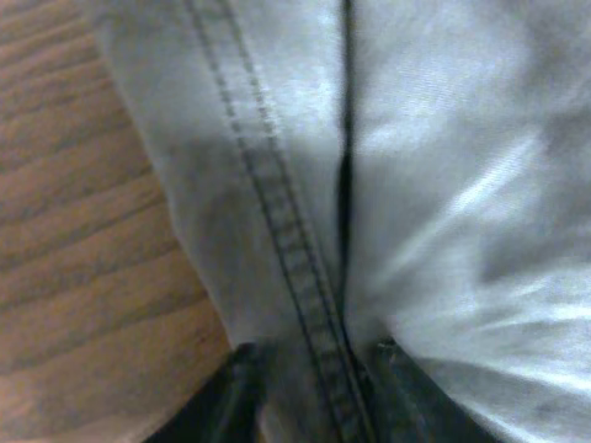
how far forward must the claw go to be level with the cloth seen at column 512, row 111
Report lengths in centimeters. Use a full sentence.

The axial distance from the jaws to the cloth seen at column 512, row 111 is 5.3 centimetres.

The cloth seen at column 512, row 111 left of the gripper?

Nope

How far above or below the gripper's pointing line is the cloth seen at column 512, row 111 in the wrist camera image, in centimeters? Use a full sentence.

In the wrist camera image, the vertical offset of the cloth seen at column 512, row 111 from the gripper's pointing line is 4.9 centimetres up.

